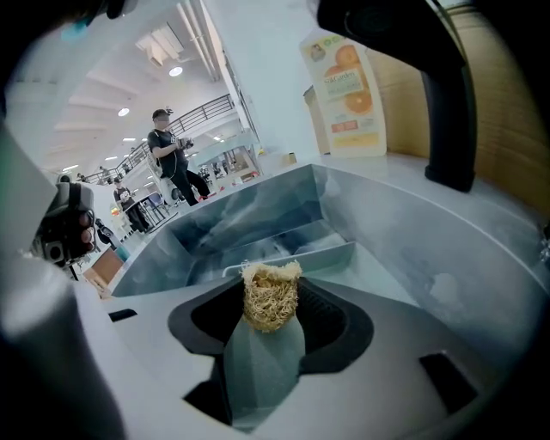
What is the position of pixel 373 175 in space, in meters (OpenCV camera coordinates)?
(0.107, -0.042, 0.115)

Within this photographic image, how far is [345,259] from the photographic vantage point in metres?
0.176

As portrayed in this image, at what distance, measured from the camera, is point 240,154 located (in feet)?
3.819

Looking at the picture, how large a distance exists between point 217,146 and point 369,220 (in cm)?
117.7

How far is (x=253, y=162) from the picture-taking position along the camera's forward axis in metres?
1.160

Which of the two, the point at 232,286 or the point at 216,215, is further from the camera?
the point at 216,215

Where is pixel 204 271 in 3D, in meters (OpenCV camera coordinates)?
(-0.152, 0.125, 0.252)

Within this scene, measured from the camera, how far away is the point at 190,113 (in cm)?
431.7

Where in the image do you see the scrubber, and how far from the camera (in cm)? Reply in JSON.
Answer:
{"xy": [271, 297], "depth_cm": 8.6}

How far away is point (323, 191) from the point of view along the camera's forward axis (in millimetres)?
236

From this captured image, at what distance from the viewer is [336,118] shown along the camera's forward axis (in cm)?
16.1

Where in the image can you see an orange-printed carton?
[348, 95]

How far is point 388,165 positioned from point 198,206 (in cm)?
32.4

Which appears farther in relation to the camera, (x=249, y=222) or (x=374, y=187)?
(x=249, y=222)

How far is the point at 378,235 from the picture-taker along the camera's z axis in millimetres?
127

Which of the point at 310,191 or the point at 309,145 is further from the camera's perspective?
the point at 309,145

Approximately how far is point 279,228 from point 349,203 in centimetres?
15.8

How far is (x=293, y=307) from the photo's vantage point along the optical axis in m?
0.085

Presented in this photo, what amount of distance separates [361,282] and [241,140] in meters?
1.187
